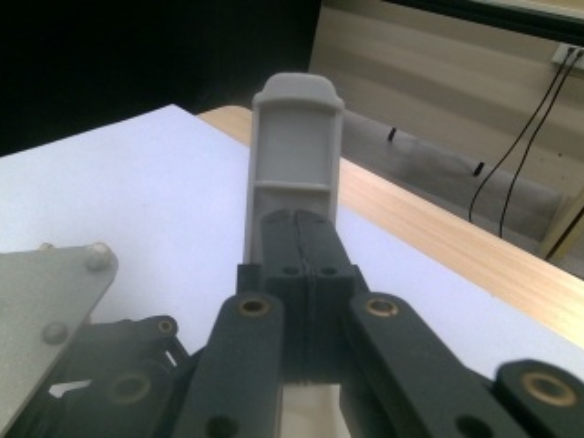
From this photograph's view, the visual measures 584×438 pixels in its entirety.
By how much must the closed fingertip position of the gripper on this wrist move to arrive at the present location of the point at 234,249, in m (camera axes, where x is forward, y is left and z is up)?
(0.185, 0.042, -0.014)

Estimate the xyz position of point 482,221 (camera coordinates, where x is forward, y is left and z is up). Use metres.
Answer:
(1.548, -0.709, -0.010)

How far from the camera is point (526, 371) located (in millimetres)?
60

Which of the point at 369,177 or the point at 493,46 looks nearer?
the point at 369,177

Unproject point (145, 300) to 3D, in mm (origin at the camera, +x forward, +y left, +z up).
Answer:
(250, 96, -53)

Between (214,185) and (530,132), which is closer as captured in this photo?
(214,185)

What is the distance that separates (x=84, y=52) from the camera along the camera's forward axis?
0.662m

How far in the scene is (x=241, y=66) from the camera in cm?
101.9

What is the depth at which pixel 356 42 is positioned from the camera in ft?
4.586

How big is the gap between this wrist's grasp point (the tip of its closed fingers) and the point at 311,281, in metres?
0.029

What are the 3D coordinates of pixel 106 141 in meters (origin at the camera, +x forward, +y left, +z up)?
(0.394, 0.192, 0.080)

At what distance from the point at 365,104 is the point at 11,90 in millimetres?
1173

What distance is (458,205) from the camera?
162.4 centimetres

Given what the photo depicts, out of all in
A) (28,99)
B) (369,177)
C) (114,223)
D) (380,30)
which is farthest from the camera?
(380,30)

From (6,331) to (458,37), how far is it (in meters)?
1.381

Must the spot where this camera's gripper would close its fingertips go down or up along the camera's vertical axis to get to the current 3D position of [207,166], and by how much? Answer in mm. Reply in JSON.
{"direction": "up", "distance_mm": 59}

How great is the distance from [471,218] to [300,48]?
0.903 m

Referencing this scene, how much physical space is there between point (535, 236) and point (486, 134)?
1.625ft

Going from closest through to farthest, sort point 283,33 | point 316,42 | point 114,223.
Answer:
1. point 114,223
2. point 283,33
3. point 316,42

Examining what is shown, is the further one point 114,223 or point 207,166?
point 207,166

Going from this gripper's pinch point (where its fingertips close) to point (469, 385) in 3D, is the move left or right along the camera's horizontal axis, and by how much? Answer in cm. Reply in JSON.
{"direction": "right", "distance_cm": 2.5}

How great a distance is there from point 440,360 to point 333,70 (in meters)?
1.559

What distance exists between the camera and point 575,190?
49.09 inches

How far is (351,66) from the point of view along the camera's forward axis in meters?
1.453

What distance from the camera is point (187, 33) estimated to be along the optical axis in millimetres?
826

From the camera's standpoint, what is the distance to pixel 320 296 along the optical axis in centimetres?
8.4

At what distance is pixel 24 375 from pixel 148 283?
20.8 cm
